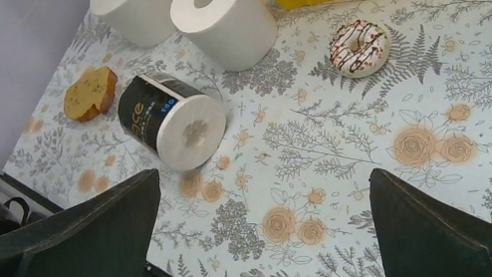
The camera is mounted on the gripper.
Going from the bread slice at column 91, row 94 to the white donut at column 361, row 46 in camera left/right, up/down and forward/back terms: 411 mm to the right, 36 mm up and 221 mm back.
Left/right direction to push the carried roll at column 170, row 116 to the bread slice at column 91, row 94: left.
The horizontal direction the bread slice at column 91, row 94 must move in the image to reach the white roll at column 219, row 11 is right.
In image terms, the vertical direction the carried roll at column 170, row 116 must move to reach the white roll at column 219, row 11 is up.
Pushing the carried roll at column 170, row 116 to the bread slice at column 91, row 94 moves it, in depth from the camera, farther
